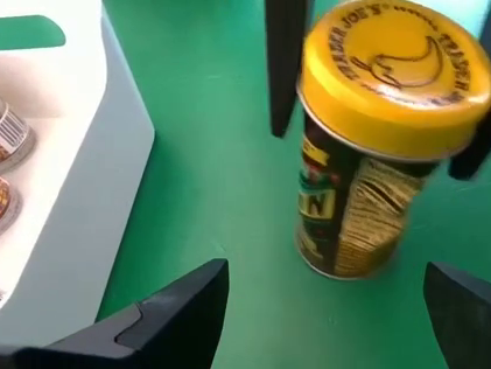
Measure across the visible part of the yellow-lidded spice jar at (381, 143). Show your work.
Real span ≈ 3.9 cm
Edges: (299, 86), (427, 176)
Span in the image = √((427 - 299)² + (176 - 86)²) = 156 px
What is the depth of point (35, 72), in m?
0.219
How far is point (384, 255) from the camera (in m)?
0.150
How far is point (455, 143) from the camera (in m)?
0.086
